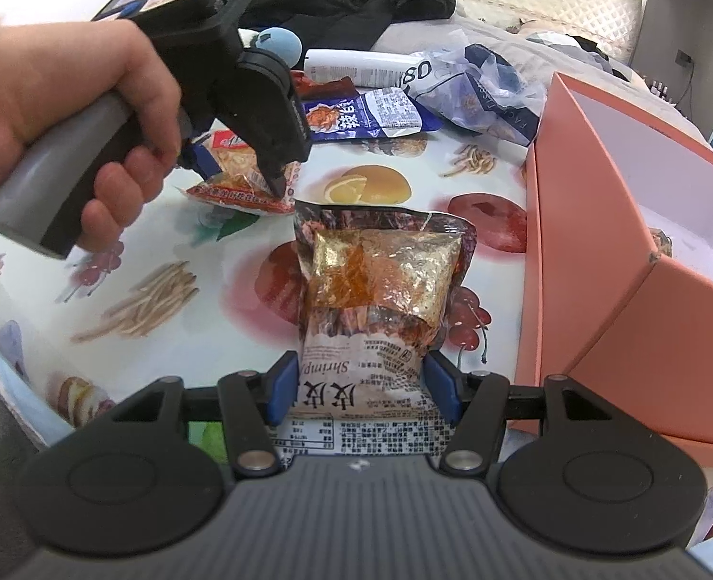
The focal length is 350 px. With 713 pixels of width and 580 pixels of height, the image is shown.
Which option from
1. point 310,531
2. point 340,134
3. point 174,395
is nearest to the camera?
point 310,531

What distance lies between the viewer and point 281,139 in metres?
0.198

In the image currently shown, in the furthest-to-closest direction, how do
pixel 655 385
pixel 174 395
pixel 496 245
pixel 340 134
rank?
pixel 340 134 > pixel 496 245 > pixel 655 385 > pixel 174 395

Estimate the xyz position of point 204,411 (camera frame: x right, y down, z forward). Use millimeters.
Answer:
(-40, 32, 84)

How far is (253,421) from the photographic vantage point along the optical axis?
70 millimetres

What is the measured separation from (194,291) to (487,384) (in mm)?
187

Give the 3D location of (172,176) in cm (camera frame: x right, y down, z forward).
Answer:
(-18.2, -11.0, 30.3)

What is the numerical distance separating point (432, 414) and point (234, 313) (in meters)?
0.135

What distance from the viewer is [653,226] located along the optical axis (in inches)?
12.03

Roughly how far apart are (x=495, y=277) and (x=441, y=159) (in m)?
0.169

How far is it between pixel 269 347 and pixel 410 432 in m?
0.102

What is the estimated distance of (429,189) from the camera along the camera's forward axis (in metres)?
0.308

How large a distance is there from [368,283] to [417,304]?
0.069ft

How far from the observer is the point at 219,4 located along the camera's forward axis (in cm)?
11.2

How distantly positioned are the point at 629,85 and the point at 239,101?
3.800 ft

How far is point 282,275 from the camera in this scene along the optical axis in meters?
0.225

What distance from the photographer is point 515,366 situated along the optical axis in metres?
0.189

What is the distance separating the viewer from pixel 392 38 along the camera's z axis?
53.6 cm

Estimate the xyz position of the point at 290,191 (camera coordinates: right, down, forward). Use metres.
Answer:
(-0.050, -0.074, 0.257)

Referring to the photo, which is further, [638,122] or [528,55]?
[528,55]

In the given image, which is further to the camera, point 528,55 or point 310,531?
point 528,55

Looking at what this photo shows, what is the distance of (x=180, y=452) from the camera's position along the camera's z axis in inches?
2.16

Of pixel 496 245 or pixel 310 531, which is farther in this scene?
pixel 496 245
